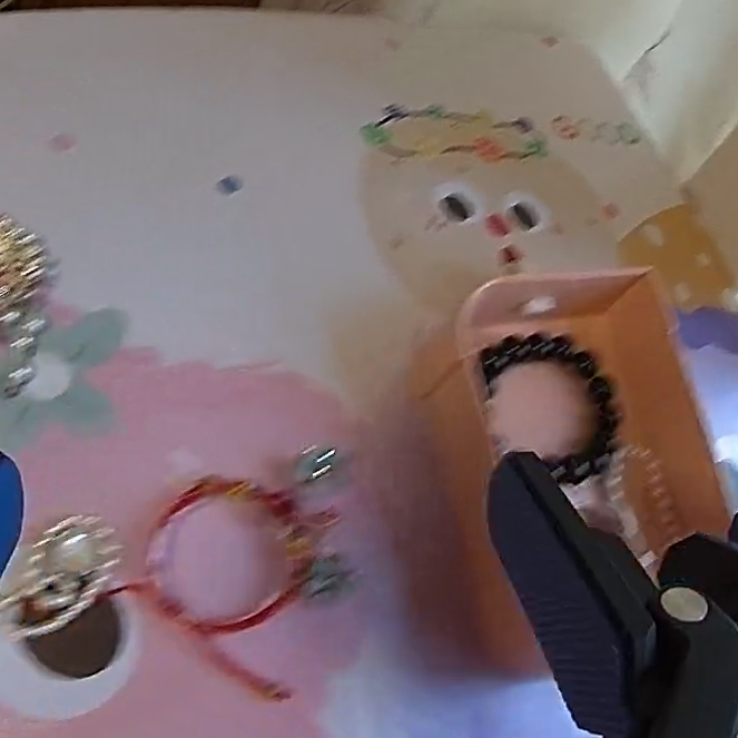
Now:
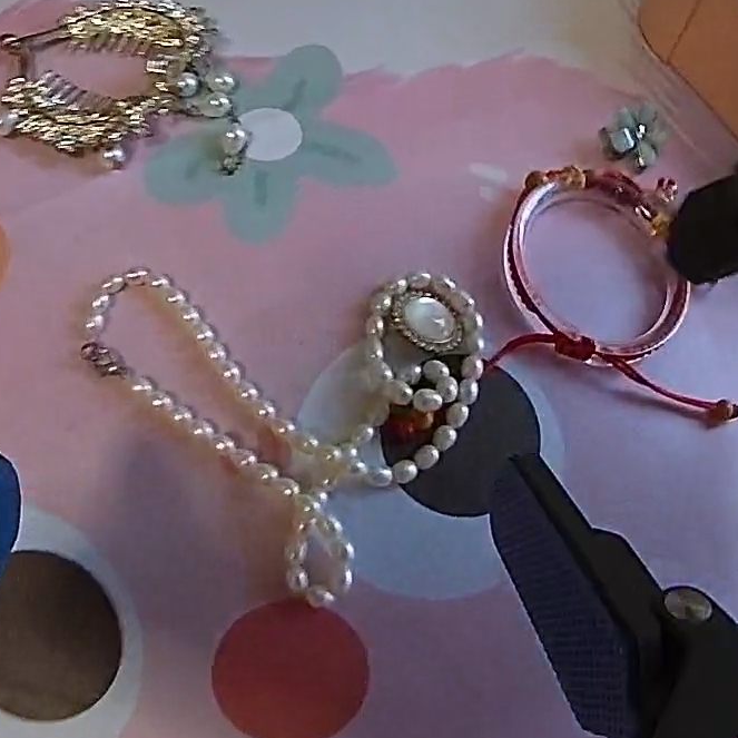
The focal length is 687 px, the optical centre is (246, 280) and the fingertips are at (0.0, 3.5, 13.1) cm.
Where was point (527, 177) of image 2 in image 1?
[202, 478]
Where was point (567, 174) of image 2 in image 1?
[236, 485]
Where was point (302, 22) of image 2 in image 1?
[122, 282]
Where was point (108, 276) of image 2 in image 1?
out of view
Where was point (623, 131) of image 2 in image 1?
[315, 462]
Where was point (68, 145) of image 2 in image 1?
out of view
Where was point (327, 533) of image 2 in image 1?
out of view
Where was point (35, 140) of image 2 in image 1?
out of view
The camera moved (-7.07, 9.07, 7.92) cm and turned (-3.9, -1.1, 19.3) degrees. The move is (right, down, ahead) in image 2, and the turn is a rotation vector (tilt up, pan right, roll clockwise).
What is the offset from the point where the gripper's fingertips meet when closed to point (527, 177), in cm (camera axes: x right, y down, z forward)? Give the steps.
Match in image 1: (202, 478)
Lens distortion: large, but it mostly cancels out here
With the camera's turn undone = (202, 478) rotated by (3.9, 1.1, -19.3) degrees = (275, 430)
Shift in y = 430 - 177 = 253 px
Pixels from centre = 430 - 280 = 150 px
Depth = (focal length * move down - pixels from centre * move ahead) / shift = (687 * 9.07 - 150 * 7.92) / 253 = (6231.09 - 1188) / 253 = 5043.09 / 253 = 19.9 cm
Right of the camera ~ 8.7 cm
Down from the camera ~ -3.2 cm
From the fingertips = (right, down, depth) - fingertips = (8.7, -3.2, 19.9) - (0.0, 3.5, 13.1) = (8.7, -6.7, 6.8) cm
Between the fingers? no
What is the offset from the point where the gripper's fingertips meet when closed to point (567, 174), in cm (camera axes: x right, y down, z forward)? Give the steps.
Match in image 1: (236, 485)
Lens distortion: too large to triangulate
Depth ~ 19.0 cm
Right of the camera ~ 9.7 cm
Down from the camera ~ -3.2 cm
From the fingertips = (right, down, depth) - fingertips = (9.7, -3.2, 19.0) - (0.0, 3.5, 13.1) = (9.7, -6.7, 5.9) cm
Between the fingers? no
